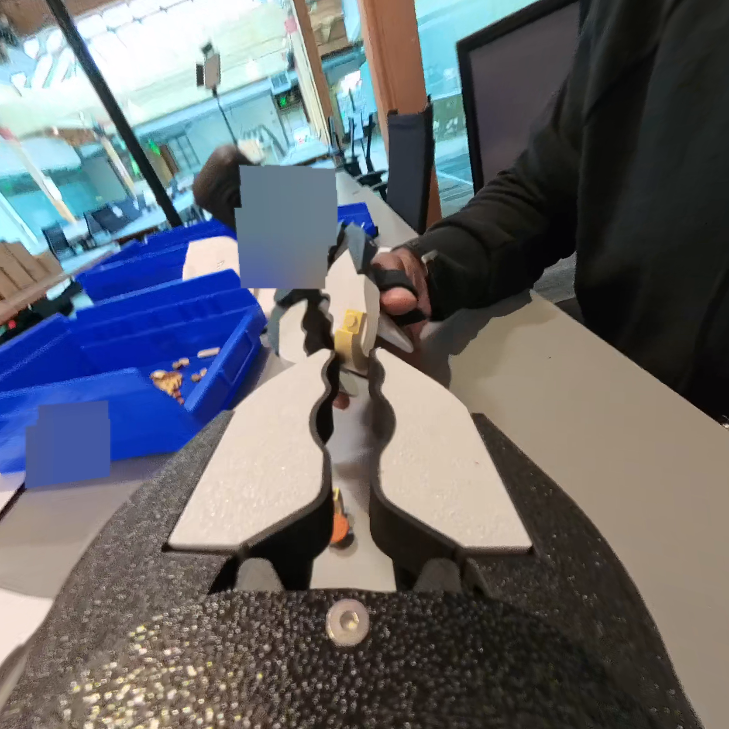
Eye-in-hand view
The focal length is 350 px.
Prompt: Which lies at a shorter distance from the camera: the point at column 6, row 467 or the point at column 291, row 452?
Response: point at column 291, row 452

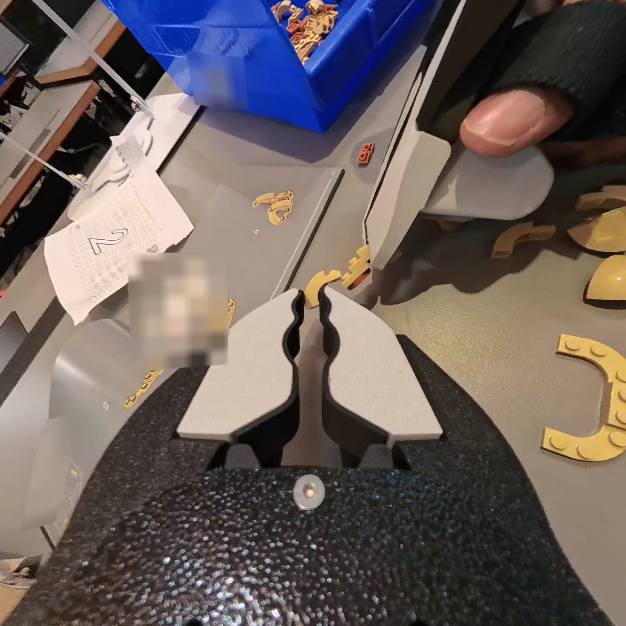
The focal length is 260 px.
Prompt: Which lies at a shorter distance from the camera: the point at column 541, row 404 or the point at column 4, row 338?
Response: point at column 541, row 404

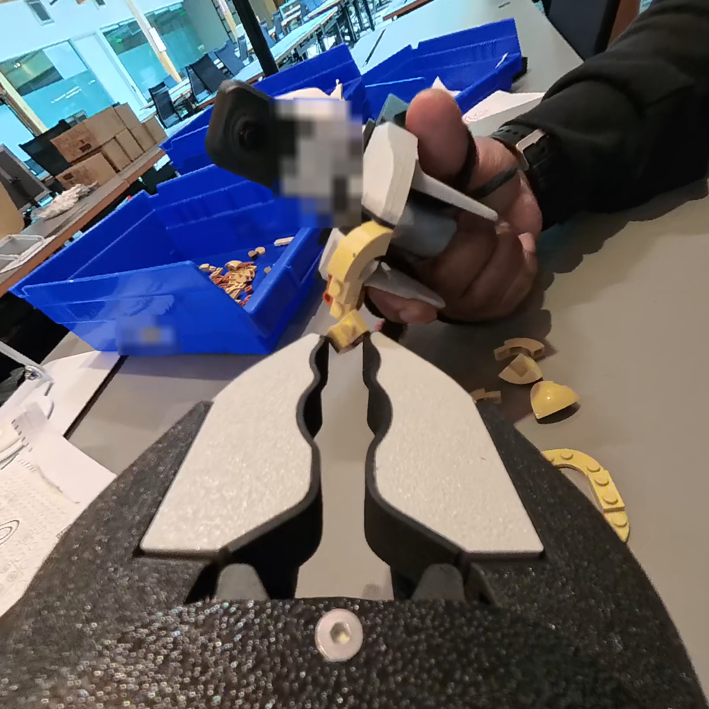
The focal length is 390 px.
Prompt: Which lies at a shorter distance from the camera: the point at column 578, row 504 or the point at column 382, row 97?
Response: point at column 578, row 504

